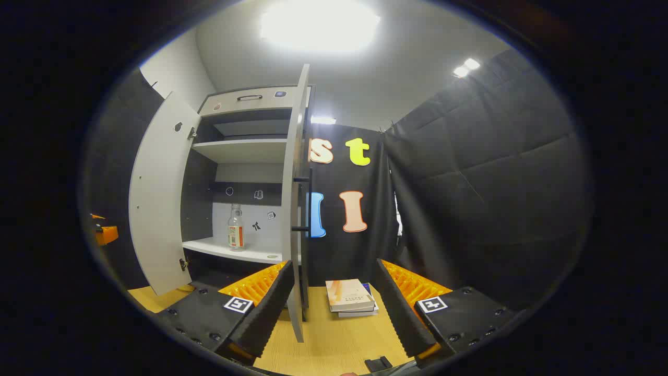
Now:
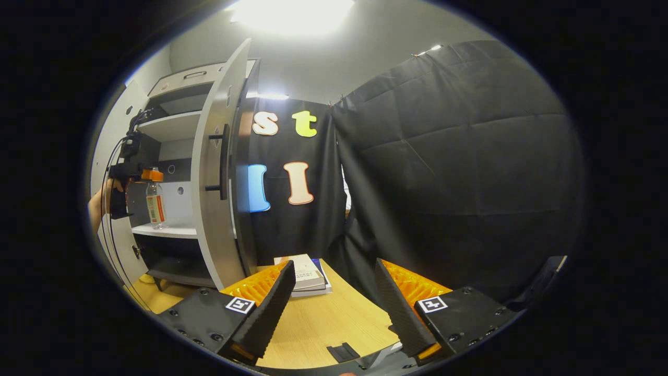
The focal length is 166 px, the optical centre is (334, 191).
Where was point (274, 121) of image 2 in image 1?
[329, 149]
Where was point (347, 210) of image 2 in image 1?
[398, 238]
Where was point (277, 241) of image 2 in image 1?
[330, 265]
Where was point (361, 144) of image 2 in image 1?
[415, 174]
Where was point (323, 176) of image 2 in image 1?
[376, 205]
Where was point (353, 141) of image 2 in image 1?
[406, 170]
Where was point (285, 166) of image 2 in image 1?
[340, 195]
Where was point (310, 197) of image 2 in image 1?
[364, 226]
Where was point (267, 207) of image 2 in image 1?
[323, 233]
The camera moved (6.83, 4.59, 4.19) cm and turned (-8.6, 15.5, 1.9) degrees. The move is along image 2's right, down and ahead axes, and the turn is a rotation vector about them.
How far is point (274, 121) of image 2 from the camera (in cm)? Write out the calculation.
In image 1: (329, 149)
Lens distortion: too large to triangulate
Depth by eye ≈ 108.2 cm
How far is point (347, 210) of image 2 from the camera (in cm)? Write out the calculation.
In image 1: (398, 238)
Lens distortion: too large to triangulate
Depth by eye ≈ 123.1 cm
